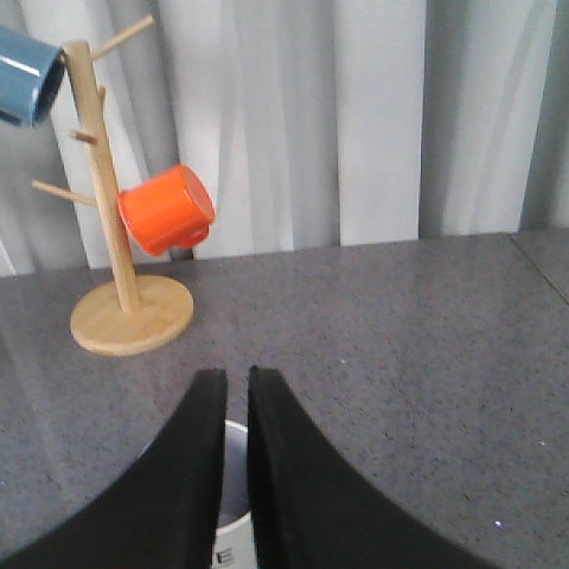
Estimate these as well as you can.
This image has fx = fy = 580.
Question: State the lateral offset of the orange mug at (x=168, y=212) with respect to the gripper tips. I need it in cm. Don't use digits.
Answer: left: seven centimetres

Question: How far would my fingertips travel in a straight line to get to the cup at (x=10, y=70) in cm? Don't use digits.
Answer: forty-five centimetres

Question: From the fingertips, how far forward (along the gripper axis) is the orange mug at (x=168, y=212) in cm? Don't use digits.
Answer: forty-two centimetres

